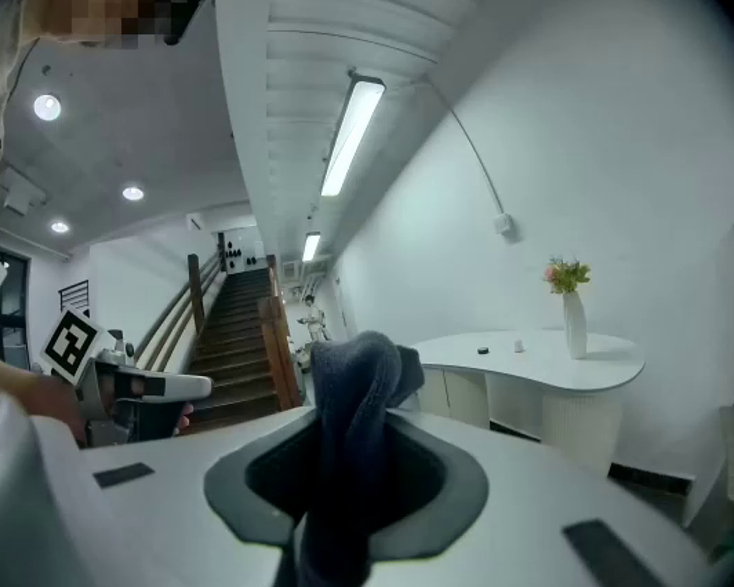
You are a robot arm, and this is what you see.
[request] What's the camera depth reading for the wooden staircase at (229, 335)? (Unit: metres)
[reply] 2.63 m
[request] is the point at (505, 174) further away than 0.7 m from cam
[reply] Yes
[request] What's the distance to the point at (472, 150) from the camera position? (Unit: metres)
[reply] 1.09 m
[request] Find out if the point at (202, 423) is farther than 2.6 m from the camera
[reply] No
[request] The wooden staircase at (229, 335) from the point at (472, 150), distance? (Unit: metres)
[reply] 3.39 m
